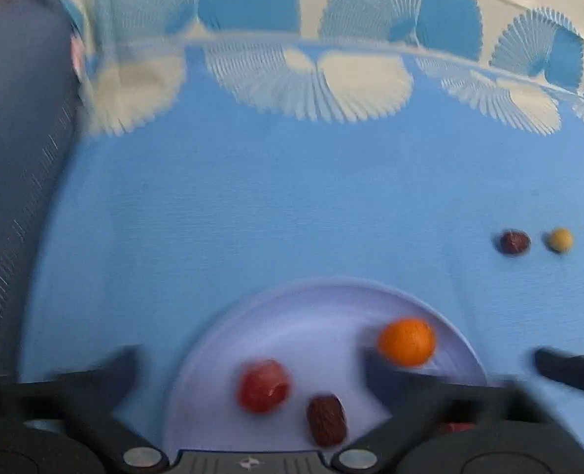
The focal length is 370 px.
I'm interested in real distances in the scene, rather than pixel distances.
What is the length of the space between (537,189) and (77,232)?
1.547 ft

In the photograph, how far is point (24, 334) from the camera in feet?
0.64

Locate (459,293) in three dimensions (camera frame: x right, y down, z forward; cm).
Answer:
(13.5, 4.2, 26.9)

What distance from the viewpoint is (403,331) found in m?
0.21

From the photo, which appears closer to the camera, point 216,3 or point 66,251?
point 66,251

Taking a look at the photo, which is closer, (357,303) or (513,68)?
(357,303)

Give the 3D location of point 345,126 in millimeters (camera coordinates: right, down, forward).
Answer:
(59, -120, 384)

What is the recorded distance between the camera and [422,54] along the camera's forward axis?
485 mm

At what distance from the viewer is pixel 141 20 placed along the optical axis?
14.66 inches

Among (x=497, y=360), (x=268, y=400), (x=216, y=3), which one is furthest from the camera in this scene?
(x=216, y=3)

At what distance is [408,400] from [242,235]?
8.73 inches

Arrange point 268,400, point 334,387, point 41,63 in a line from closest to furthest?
point 268,400 → point 334,387 → point 41,63

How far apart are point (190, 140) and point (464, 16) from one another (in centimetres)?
45.7

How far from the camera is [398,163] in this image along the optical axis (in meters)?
0.35

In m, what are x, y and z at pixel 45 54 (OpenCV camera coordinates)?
(-0.254, -0.203, 0.289)

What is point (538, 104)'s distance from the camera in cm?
47.6

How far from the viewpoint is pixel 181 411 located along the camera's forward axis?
7.12 inches

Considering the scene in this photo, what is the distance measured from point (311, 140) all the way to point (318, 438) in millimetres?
279

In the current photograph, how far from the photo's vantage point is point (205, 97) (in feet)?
1.32

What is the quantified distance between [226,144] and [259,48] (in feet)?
0.60

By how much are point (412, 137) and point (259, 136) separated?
0.17 meters

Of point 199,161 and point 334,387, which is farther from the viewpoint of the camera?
point 199,161

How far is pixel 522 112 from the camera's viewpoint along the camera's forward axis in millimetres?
450
